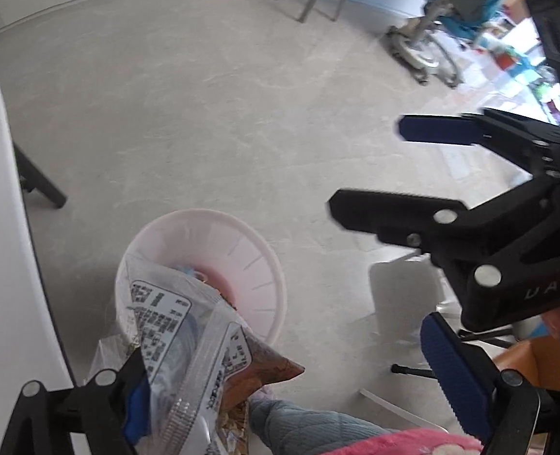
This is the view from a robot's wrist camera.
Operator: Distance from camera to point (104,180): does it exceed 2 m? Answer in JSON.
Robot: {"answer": false}
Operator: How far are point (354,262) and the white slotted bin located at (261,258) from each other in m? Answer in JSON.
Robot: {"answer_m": 0.699}
